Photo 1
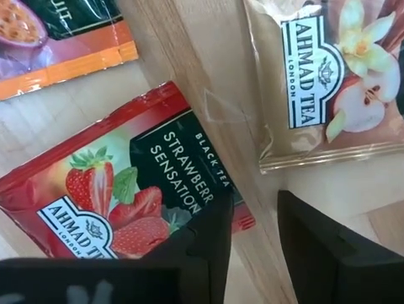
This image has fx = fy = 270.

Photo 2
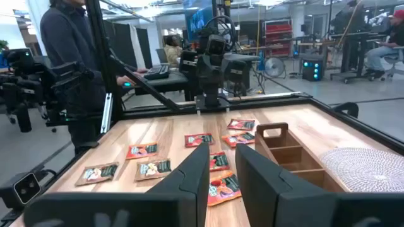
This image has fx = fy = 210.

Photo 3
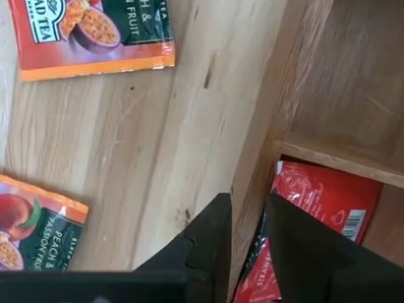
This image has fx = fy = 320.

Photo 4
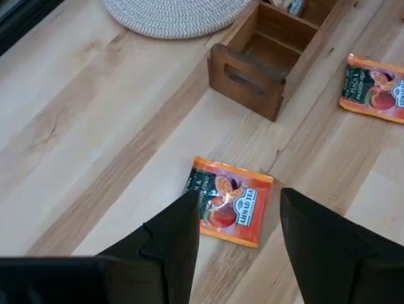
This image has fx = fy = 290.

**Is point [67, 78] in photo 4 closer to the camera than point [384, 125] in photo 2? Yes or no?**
yes

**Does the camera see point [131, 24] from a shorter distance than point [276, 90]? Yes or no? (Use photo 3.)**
no

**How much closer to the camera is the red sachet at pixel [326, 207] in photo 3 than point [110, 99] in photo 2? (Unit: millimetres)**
618

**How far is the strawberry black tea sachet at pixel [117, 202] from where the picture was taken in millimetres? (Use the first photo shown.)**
101

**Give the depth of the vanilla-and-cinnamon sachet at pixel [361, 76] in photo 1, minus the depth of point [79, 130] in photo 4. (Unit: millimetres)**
-211

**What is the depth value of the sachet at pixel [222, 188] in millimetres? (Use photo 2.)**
366

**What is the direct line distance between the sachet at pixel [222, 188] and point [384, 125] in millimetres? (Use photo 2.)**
2945

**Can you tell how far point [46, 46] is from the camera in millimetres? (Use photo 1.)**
88

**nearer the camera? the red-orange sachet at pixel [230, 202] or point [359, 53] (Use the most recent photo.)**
red-orange sachet at pixel [230, 202]

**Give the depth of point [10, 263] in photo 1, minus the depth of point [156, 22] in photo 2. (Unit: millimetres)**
-3962

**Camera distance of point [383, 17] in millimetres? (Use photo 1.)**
76

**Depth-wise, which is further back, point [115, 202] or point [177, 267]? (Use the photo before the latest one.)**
point [115, 202]

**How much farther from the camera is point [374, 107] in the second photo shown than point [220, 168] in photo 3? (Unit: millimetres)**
2749

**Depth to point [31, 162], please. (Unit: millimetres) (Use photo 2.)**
2321

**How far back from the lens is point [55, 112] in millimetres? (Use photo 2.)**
782

